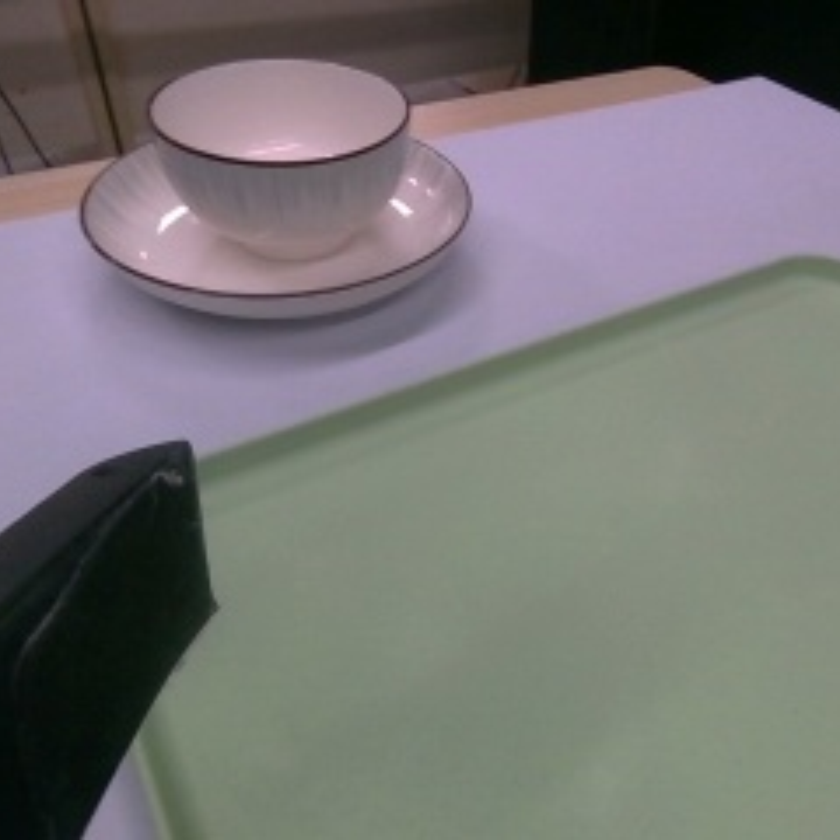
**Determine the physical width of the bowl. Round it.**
10 cm.

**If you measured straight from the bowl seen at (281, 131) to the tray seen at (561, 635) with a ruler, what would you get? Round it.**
29 cm.

